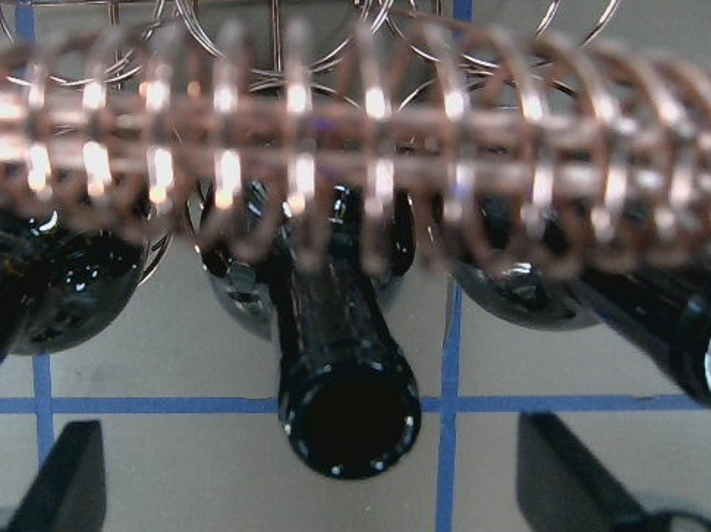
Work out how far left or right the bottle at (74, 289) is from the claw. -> The lateral offset of the bottle at (74, 289) from the gripper fingertips is 2.6 in left.
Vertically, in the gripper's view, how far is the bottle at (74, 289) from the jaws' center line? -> From the hand camera's perspective, the bottle at (74, 289) is offset from the gripper centerline by 0.9 in up.
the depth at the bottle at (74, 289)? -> The camera's distance to the bottle at (74, 289) comes out to 7.9 in.
